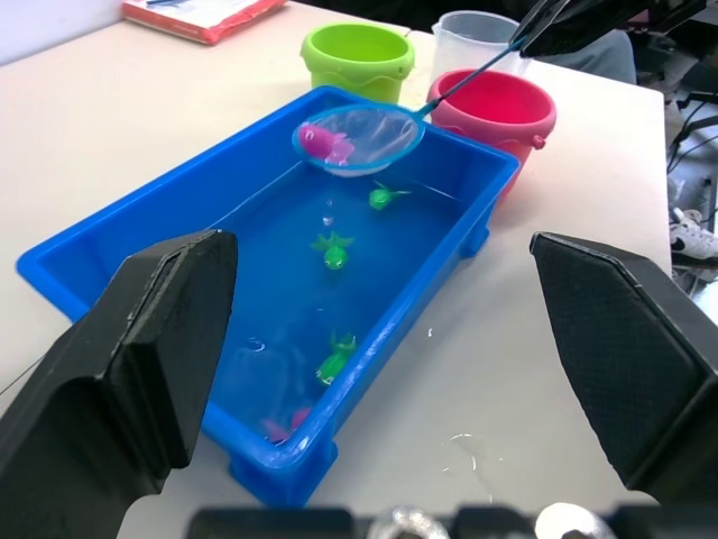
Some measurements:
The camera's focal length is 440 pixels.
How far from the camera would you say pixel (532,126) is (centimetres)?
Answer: 35.2 centimetres
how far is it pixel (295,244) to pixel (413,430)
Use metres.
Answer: 0.160 metres
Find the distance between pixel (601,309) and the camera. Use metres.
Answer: 0.074 metres
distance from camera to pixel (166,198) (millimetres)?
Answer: 287 millimetres
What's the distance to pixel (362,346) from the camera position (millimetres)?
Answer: 214 millimetres
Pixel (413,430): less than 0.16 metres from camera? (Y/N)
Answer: N
